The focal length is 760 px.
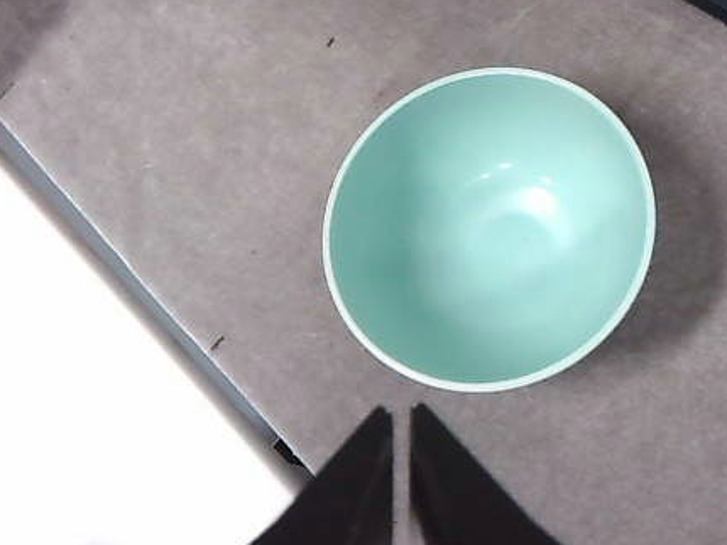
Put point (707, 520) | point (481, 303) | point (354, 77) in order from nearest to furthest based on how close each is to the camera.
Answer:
point (707, 520) < point (481, 303) < point (354, 77)

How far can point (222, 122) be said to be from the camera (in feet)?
1.277

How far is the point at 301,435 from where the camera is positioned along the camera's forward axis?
33.1 centimetres

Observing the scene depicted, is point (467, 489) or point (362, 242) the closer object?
point (467, 489)

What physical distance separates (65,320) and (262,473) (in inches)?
5.38

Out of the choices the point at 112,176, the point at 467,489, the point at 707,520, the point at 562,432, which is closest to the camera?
the point at 467,489

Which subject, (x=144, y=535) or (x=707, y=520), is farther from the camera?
(x=144, y=535)

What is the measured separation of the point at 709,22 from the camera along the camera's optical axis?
30.8cm

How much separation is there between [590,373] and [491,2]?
6.94 inches

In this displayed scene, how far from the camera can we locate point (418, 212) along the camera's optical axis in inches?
12.52

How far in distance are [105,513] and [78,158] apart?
0.186 m

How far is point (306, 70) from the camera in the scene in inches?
14.89

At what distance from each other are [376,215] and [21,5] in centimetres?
30.1

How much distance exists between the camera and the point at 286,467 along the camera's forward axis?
1.088 ft

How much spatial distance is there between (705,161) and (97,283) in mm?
289

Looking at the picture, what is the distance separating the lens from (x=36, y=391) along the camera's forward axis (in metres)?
0.386

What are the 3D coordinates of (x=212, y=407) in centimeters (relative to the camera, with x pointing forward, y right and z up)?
(34.8, -6.8, -6.0)

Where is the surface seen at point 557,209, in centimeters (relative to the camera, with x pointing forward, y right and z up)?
(30.8, 7.9, 2.6)

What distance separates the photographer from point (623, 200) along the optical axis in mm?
281

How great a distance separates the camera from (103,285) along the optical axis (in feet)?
1.274

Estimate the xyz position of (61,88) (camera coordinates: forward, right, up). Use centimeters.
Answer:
(43.8, -17.0, 10.4)

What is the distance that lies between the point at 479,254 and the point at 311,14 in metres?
0.160

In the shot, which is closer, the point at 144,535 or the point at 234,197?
the point at 144,535
